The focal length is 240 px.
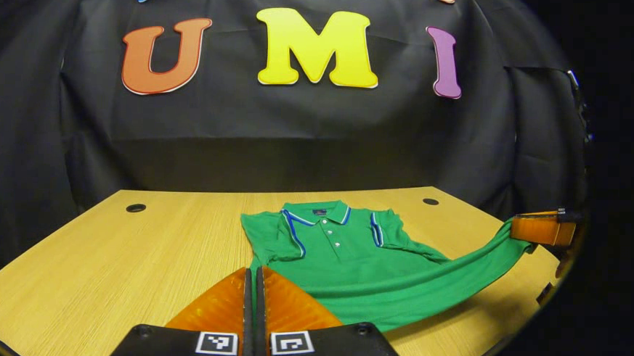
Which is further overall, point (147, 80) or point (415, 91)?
point (415, 91)

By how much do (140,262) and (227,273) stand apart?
146mm

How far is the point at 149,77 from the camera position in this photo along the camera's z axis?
0.482m

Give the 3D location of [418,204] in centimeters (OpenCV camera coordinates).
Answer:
(28.9, 7.9, 60.4)

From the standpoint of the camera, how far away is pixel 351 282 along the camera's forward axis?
0.945ft

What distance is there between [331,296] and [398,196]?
1.518 ft

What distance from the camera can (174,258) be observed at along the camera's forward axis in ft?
0.959

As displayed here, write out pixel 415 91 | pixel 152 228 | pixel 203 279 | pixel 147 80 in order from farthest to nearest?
pixel 415 91
pixel 147 80
pixel 152 228
pixel 203 279

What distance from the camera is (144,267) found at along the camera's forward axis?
0.253 metres

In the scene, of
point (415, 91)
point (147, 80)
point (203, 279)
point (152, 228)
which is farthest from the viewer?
point (415, 91)

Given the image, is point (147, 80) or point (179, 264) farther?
point (147, 80)

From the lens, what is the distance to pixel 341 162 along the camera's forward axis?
650 mm

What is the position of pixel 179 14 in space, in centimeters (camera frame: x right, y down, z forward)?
(-38.6, -60.7, 46.4)

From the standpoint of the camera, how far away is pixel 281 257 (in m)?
0.324

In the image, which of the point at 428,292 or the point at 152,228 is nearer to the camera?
the point at 428,292

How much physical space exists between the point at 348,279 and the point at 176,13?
0.909 metres

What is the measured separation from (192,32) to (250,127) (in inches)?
15.59

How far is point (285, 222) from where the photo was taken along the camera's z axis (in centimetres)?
42.7

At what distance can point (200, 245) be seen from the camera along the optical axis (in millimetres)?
341

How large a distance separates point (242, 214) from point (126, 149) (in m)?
0.431

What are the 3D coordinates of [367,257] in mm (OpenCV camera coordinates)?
(87, 141, 348)

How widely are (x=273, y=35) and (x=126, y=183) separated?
0.681 m

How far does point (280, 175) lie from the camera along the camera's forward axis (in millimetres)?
626
